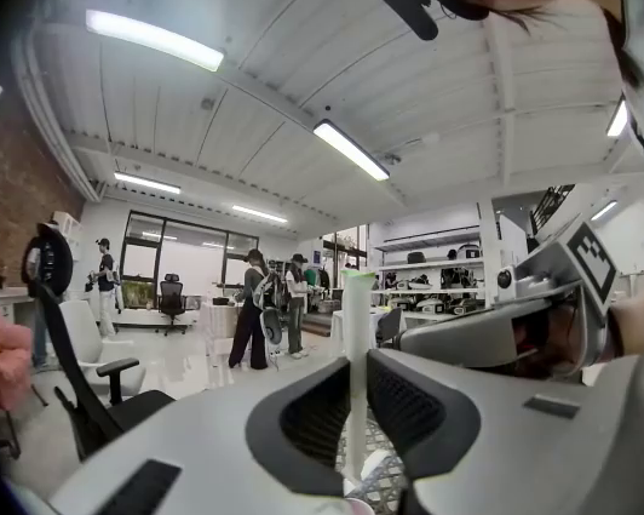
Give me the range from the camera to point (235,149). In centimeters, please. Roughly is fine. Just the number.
212
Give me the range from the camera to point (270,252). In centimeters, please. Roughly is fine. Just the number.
482
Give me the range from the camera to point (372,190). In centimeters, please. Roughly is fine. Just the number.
303
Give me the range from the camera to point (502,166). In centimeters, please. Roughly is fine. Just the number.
162
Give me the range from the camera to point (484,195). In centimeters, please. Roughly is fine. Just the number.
216
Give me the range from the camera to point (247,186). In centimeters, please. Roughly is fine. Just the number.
298
